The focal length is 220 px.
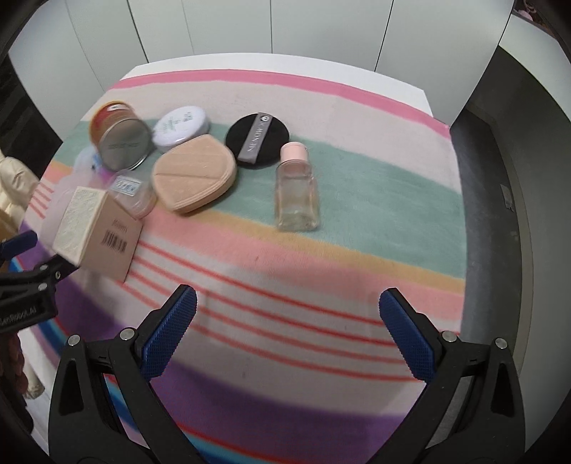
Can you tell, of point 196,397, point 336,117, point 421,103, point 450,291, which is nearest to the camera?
point 196,397

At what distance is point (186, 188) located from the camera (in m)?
0.14

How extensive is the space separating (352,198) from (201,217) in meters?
0.11

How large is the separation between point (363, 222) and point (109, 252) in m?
0.18

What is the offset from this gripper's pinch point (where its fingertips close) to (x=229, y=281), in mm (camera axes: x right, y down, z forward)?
(-38, -1, 5)

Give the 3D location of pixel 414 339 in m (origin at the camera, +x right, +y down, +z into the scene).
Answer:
(0.051, 0.046, 0.068)

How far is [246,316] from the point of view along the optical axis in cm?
12.6

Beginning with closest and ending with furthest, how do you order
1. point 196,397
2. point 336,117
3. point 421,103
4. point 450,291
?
point 196,397 < point 450,291 < point 336,117 < point 421,103

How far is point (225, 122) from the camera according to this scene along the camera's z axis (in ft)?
0.62

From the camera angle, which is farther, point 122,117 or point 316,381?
point 122,117

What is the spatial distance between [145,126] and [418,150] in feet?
0.88

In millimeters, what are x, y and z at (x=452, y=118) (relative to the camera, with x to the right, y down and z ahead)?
(773, -496, 716)

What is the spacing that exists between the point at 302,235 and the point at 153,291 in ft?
0.37

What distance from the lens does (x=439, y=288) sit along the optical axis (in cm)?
13.0

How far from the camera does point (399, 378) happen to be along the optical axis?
0.350 feet

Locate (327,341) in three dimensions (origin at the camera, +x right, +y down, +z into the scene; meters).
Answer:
(0.025, 0.071, 0.120)

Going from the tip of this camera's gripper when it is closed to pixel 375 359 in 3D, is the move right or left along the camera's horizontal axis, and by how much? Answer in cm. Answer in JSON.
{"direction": "right", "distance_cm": 5.6}

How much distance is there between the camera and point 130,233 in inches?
5.28

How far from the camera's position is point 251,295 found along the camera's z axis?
0.13 meters

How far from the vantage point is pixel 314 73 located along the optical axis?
230mm

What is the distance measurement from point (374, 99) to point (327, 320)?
236 mm

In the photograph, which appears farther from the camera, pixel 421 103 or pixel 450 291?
pixel 421 103

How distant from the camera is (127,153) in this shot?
16.0 cm

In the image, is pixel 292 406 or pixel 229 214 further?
pixel 229 214

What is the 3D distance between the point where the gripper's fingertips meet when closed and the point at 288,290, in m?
0.005

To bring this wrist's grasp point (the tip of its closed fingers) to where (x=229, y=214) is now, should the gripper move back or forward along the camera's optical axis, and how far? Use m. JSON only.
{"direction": "forward", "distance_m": 0.023}

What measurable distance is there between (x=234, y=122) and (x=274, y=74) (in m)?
0.10
